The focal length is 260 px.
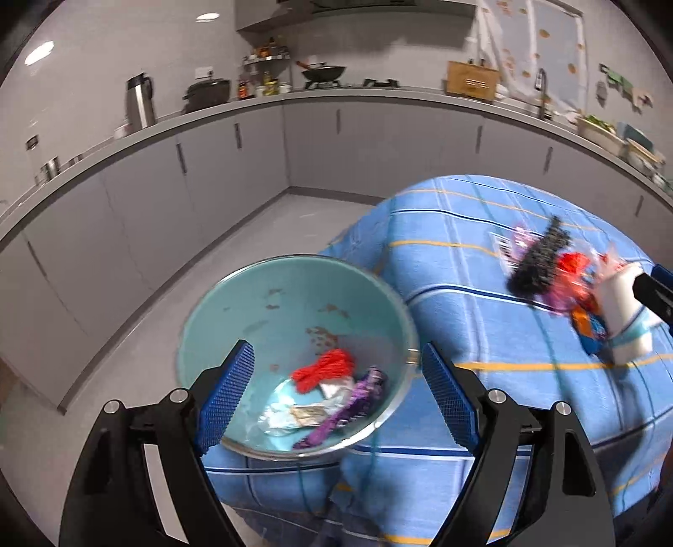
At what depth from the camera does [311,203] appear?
1.745m

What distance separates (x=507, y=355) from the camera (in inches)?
6.26

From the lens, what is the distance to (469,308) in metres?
0.197

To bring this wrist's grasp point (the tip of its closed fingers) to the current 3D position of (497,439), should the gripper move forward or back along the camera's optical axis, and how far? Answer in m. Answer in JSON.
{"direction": "back", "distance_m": 0.081}

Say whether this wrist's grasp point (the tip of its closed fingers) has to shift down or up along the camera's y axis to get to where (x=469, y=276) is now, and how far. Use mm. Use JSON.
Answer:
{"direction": "up", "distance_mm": 35}

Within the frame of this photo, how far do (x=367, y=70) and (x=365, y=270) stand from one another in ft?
6.491

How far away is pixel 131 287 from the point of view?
0.870m

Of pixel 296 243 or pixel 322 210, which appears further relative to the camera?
pixel 322 210

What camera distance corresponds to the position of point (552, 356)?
0.501 feet

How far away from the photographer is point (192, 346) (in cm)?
21.8

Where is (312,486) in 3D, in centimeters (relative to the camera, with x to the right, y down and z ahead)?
(-3.3, 28.6, 26.9)

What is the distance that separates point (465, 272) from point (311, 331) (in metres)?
0.223

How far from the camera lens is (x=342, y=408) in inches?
10.76

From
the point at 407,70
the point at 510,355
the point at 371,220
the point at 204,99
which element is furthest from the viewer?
the point at 407,70

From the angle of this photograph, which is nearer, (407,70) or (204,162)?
(204,162)

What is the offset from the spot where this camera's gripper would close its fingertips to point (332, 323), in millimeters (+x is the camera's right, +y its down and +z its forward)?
(-5, 28, 214)

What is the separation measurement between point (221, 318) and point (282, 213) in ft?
4.842

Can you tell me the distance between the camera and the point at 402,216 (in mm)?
333

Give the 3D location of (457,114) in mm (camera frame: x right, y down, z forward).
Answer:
(637, -856, 1065)

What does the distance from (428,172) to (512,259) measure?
1281 millimetres

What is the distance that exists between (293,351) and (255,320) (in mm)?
90

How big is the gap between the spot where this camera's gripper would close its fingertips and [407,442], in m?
0.120

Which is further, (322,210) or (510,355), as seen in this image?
(322,210)

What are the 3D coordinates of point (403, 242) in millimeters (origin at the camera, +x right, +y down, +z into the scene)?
(76, -38, 287)

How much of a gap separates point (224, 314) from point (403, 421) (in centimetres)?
21.9

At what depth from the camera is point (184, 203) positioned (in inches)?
40.76

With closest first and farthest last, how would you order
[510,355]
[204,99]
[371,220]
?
[510,355]
[371,220]
[204,99]
